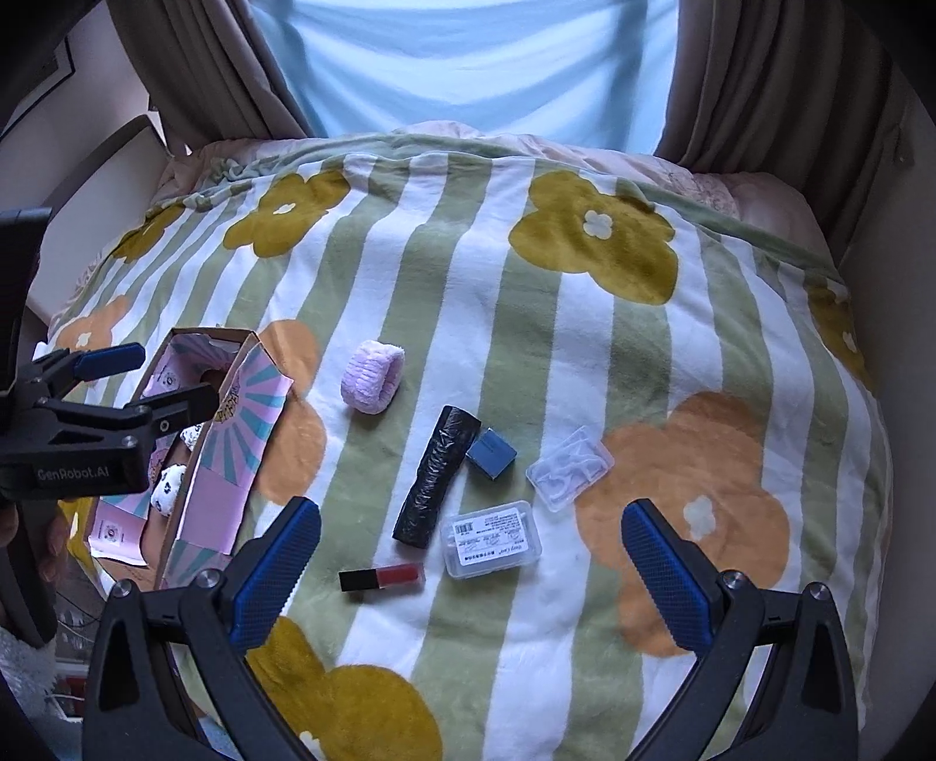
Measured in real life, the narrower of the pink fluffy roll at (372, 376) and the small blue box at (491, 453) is the small blue box.
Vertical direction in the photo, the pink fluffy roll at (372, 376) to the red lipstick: down.
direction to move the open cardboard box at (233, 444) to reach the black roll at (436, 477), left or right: right
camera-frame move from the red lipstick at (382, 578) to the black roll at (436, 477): 0.050m to the right, 0.093m up and 0.040m forward
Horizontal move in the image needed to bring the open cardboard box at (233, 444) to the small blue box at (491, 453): right.
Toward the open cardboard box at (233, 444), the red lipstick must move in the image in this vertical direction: up.
